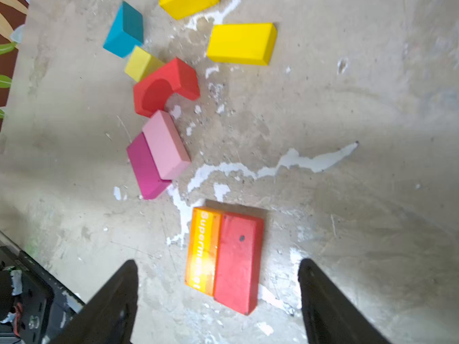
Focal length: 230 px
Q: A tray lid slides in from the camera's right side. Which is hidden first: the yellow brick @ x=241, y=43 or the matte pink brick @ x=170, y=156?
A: the yellow brick
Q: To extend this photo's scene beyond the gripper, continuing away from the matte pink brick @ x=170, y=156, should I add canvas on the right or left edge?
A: right
